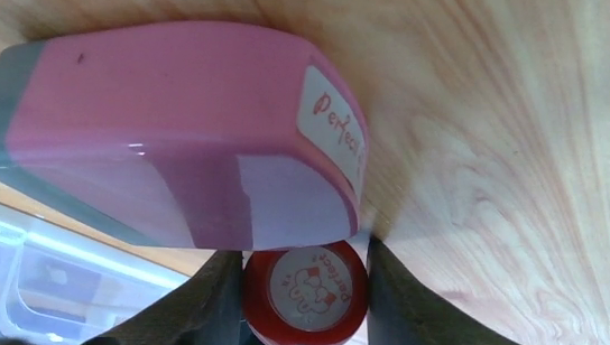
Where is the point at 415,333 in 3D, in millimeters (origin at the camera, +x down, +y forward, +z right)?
(26, 77, 18)

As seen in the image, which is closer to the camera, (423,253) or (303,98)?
(303,98)

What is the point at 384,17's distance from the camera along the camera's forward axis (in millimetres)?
61

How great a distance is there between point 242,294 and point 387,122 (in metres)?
0.053

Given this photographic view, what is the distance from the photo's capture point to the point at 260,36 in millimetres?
62

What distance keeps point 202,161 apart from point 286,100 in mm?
13

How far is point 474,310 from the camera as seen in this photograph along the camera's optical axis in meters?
0.213

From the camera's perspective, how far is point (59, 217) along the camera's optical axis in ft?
0.594

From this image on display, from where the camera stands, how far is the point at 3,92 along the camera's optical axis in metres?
0.070

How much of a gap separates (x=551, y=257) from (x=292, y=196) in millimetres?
97

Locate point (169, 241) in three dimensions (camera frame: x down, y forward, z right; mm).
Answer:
(13, 91, -25)

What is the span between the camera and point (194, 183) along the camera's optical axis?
6.7cm

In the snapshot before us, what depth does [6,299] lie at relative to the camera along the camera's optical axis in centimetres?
17.3

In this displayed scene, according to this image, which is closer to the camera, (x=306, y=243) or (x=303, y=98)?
(x=303, y=98)

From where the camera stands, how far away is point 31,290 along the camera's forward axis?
0.180 metres

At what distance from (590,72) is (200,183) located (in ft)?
0.178

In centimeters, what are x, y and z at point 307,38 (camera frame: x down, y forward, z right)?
(-1.8, 6.7, 0.0)

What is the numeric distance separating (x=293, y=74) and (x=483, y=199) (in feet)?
0.209

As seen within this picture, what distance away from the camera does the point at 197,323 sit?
0.081m

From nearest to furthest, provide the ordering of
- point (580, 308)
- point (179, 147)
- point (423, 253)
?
point (179, 147)
point (423, 253)
point (580, 308)

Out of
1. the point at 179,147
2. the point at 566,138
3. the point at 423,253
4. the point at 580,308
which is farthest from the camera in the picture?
the point at 580,308

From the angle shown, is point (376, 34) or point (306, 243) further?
point (306, 243)

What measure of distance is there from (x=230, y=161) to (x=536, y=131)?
0.166 ft
